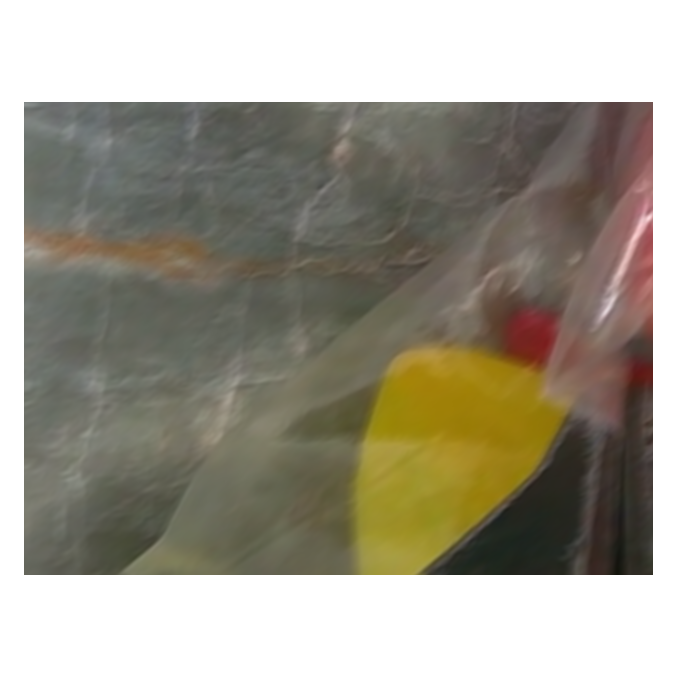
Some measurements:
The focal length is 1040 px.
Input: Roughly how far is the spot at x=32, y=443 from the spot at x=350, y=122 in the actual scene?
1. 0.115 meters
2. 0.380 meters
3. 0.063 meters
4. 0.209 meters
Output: 3
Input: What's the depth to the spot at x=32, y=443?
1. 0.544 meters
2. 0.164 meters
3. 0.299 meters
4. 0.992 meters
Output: 2
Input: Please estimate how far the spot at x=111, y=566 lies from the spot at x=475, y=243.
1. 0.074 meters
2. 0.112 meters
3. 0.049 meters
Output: 1
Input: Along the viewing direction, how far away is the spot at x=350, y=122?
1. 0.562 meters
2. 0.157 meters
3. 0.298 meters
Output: 2
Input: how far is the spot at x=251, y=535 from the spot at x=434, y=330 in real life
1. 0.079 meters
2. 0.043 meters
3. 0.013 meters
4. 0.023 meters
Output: 2
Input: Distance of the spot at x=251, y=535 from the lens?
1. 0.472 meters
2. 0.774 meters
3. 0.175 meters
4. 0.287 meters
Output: 3
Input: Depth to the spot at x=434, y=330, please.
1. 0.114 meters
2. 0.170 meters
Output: 2
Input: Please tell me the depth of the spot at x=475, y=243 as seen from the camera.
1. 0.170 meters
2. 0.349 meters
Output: 1
